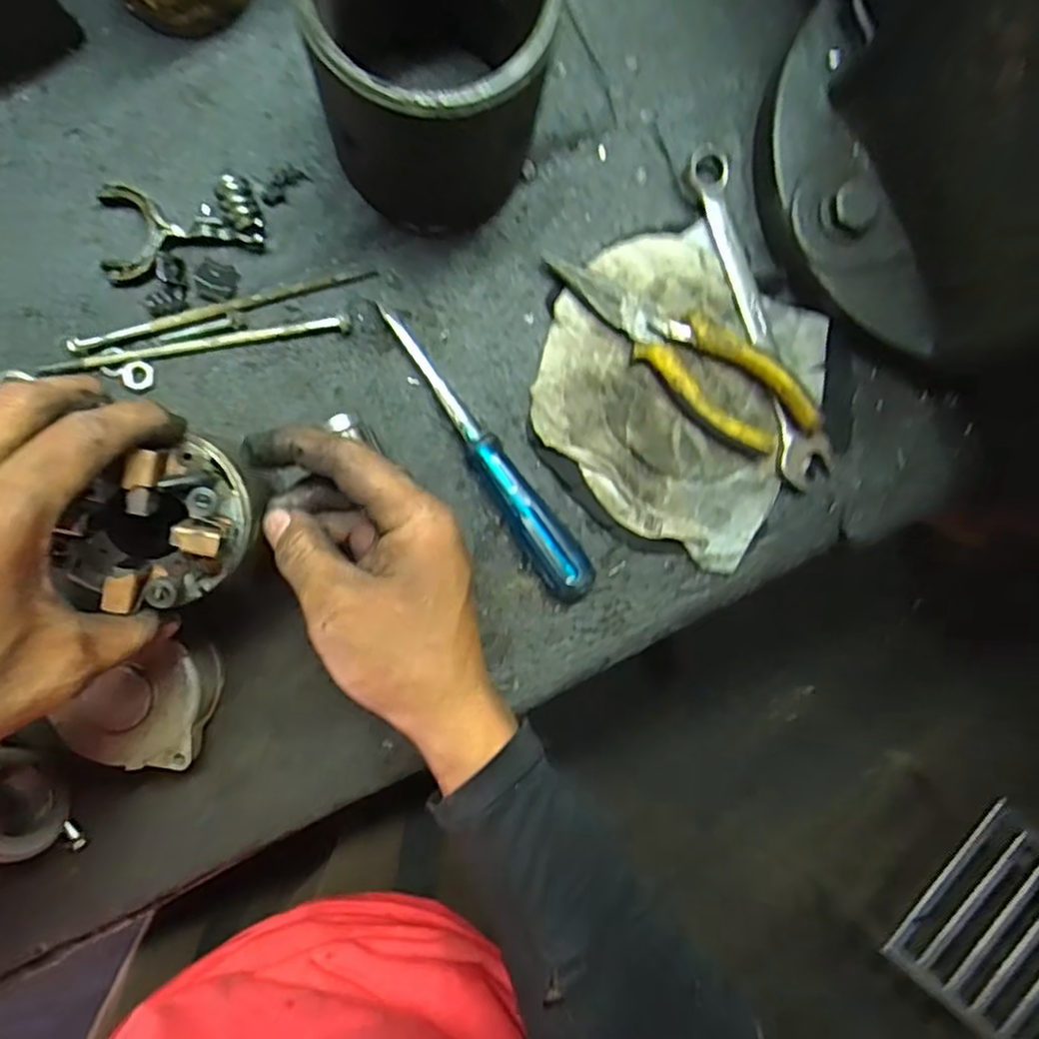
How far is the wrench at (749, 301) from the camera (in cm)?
40.9
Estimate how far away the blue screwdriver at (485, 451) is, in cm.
40.0
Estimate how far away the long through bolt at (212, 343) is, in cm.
38.7
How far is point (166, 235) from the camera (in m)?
0.37
